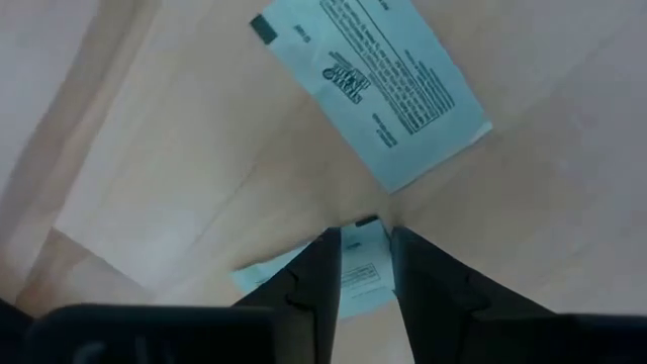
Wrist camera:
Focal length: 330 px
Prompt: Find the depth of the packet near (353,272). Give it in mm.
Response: 112 millimeters

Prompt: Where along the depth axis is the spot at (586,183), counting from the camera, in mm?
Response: 91 millimeters

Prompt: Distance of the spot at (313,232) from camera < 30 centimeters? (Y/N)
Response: Y

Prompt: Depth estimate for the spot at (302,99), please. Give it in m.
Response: 0.092 meters

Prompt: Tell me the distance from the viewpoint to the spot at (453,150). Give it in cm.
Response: 9.2 centimeters

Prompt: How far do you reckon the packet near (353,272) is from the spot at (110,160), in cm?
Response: 8.9 centimeters

